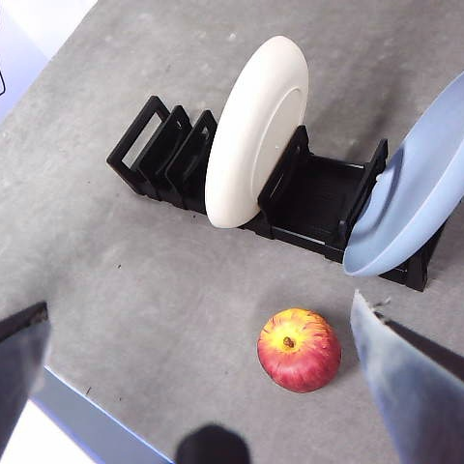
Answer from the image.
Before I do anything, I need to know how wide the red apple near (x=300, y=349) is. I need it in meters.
Roughly 0.069 meters.
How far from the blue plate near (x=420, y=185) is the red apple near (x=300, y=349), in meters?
approx 0.191 meters
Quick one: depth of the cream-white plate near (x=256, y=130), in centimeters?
Close to 37.2 centimeters.
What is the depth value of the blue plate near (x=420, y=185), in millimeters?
About 410 millimeters.
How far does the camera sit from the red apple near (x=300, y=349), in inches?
Somewhere near 14.7 inches.
